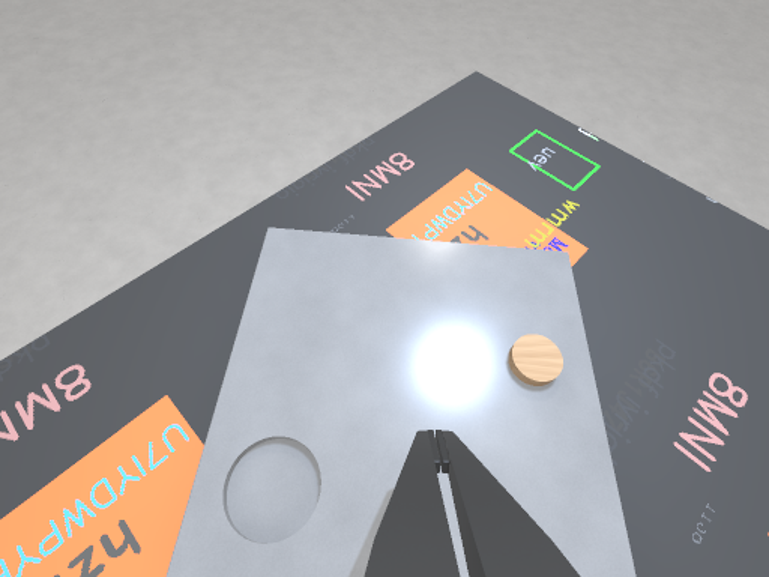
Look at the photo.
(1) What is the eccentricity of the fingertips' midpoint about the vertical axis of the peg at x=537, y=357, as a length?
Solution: roughly 69 mm
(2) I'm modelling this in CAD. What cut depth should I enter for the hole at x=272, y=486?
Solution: roughly 5 mm
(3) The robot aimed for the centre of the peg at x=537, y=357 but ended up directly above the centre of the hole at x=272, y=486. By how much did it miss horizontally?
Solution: roughly 130 mm
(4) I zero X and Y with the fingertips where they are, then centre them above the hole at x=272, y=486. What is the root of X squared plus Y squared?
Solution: roughly 64 mm
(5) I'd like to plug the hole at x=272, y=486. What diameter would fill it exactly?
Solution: roughly 39 mm
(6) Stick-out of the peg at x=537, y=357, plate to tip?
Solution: roughly 7 mm
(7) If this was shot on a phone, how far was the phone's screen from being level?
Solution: roughly 32 degrees
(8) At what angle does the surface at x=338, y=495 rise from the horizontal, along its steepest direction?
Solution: roughly 0 degrees
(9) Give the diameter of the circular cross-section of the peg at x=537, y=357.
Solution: roughly 24 mm
